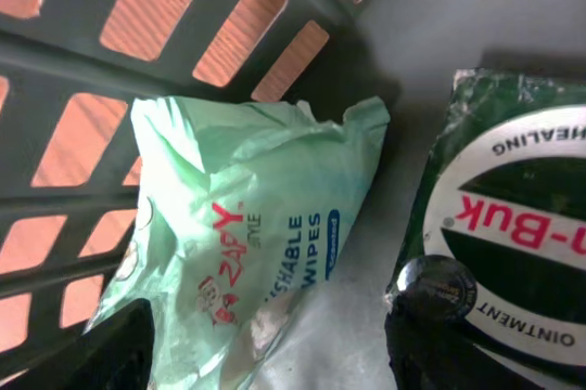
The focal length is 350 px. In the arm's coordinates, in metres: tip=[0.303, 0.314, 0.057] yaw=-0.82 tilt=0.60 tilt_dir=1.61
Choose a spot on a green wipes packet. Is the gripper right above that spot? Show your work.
Green wipes packet: pixel (242, 238)
Spot straight below the gripper: (263, 320)
Error right in the image ≈ 0.001 m
Error up in the image ≈ 0.025 m
Image right, in the arm's axes = (cos(yaw), sin(yaw)) = (cos(-0.82), sin(-0.82)) = (0.682, -0.731)
Image up, in the arm's axes = (-sin(yaw), cos(yaw)) = (0.731, 0.682)
Move = error right × image right + error up × image up = 0.001 × (0.682, -0.731) + 0.025 × (0.731, 0.682) = (0.019, 0.016) m
New position = tip + move = (0.303, 0.314) + (0.019, 0.016) = (0.322, 0.330) m
Length of the move = √(0.019² + 0.016²) = 0.025 m
Lined up (within 0.02 m)? 0.025 ≥ 0.02, so no
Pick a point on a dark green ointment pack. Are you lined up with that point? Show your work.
Dark green ointment pack: pixel (525, 238)
Spot straight below the gripper: (263, 320)
Error right in the image ≈ 0.059 m
Error up in the image ≈ 0.026 m
Image right, in the arm's axes = (cos(yaw), sin(yaw)) = (cos(-0.82), sin(-0.82)) = (0.682, -0.731)
Image up, in the arm's axes = (-sin(yaw), cos(yaw)) = (0.731, 0.682)
Move = error right × image right + error up × image up = 0.059 × (0.682, -0.731) + 0.026 × (0.731, 0.682) = (0.059, -0.025) m
New position = tip + move = (0.303, 0.314) + (0.059, -0.025) = (0.362, 0.289) m
Length of the move = √(0.059² + (-0.025)²) = 0.064 m
Lined up (within 0.02 m)? 0.064 ≥ 0.02, so no
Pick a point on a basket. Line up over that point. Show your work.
Basket: pixel (15, 195)
Spot straight below the gripper: (263, 320)
Error right in the image ≈ -0.040 m
Error up in the image ≈ 0.035 m
Image right, in the arm's axes = (cos(yaw), sin(yaw)) = (cos(-0.82), sin(-0.82)) = (0.682, -0.731)
Image up, in the arm's axes = (-sin(yaw), cos(yaw)) = (0.731, 0.682)
Move = error right × image right + error up × image up = -0.040 × (0.682, -0.731) + 0.035 × (0.731, 0.682) = (-0.002, 0.053) m
New position = tip + move = (0.303, 0.314) + (-0.002, 0.053) = (0.301, 0.367) m
Length of the move = √((-0.002)² + 0.053²) = 0.053 m
Already lined up (within 0.02 m)? 0.053 ≥ 0.02, so no
